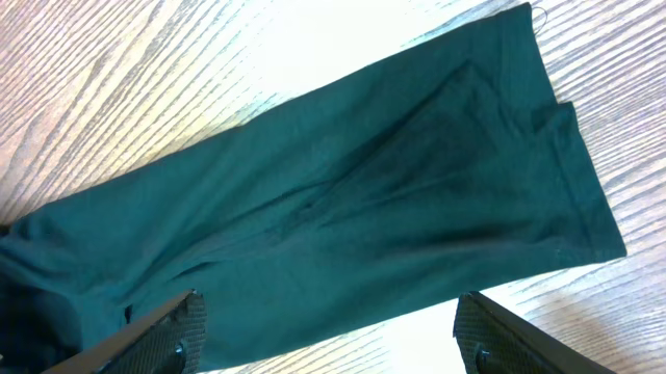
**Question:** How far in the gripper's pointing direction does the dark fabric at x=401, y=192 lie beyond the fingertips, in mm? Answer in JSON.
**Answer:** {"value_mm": 168}

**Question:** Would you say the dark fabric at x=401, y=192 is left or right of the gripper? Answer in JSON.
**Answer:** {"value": "right"}

